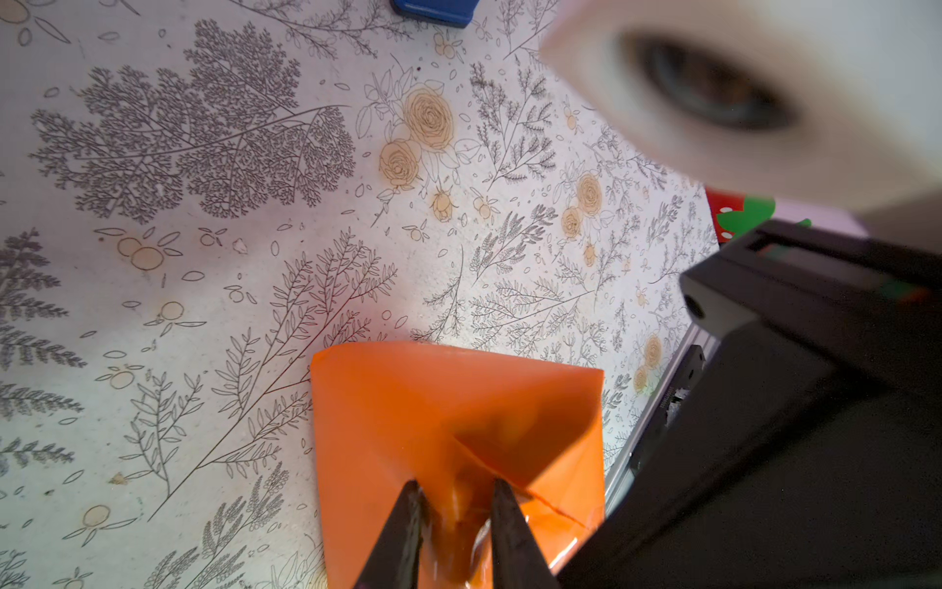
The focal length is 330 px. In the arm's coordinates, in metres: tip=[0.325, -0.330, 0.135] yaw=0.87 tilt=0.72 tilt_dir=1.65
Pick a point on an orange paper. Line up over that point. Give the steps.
Orange paper: pixel (466, 403)
Going straight down, the gripper lands at: (454, 499)
Gap right in the picture: about 0.011 m
Gap up in the picture: about 0.022 m
Picture right, in the arm's axes = (cos(yaw), sin(yaw)) = (cos(0.87), sin(0.87)) = (0.645, 0.764)
Picture up, in the arm's axes = (-sin(yaw), cos(yaw)) = (-0.764, 0.645)
Move = gap right * picture right + gap up * picture up = 0.011 * (0.645, 0.764) + 0.022 * (-0.764, 0.645) = (-0.010, 0.023) m
New position = tip + move = (0.325, -0.330) + (-0.010, 0.023) = (0.315, -0.307) m
Length of the move = sqrt((-0.010)^2 + 0.023^2) = 0.025 m
Lined up before the move (within 0.02 m)? 0.025 >= 0.02, so no
